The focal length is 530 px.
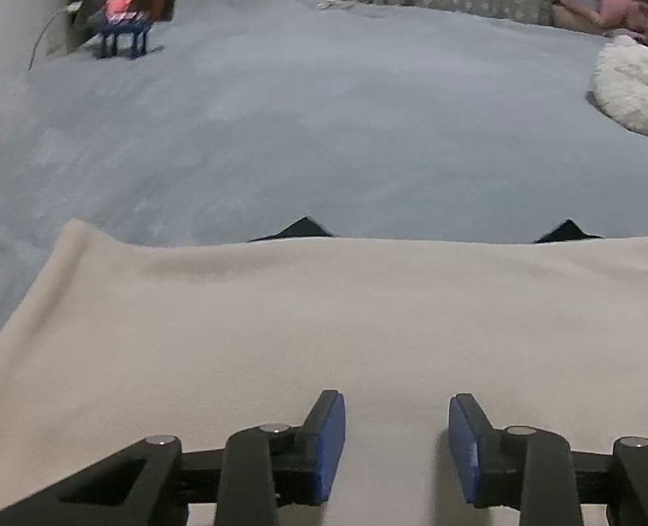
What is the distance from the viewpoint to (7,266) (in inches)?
9.67

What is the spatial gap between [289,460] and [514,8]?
2.604 m

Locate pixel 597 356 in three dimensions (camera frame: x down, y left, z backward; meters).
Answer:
(0.036, -0.103, -0.177)

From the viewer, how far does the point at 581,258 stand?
227 millimetres

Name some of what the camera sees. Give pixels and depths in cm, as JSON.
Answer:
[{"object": "cream fleece garment", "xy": [393, 316], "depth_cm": 19.6}, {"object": "grey bed", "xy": [323, 133], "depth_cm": 42.2}, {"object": "stand", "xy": [127, 29], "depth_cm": 70.6}]

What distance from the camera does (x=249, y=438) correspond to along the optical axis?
3.87 inches

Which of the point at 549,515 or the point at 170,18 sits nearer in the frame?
the point at 549,515

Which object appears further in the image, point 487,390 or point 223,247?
point 223,247

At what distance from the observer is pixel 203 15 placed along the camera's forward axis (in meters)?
1.015

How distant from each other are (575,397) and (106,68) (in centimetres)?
66.1

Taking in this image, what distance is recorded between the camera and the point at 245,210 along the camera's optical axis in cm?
31.0

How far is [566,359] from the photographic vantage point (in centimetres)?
17.6

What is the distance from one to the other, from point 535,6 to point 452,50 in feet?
6.033

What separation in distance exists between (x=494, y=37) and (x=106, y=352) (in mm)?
1049

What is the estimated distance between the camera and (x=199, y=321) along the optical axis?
194mm

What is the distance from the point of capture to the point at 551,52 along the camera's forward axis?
3.033 ft

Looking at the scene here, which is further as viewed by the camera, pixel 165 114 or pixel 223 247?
pixel 165 114

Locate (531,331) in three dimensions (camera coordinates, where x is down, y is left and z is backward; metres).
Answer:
(0.026, -0.080, -0.188)
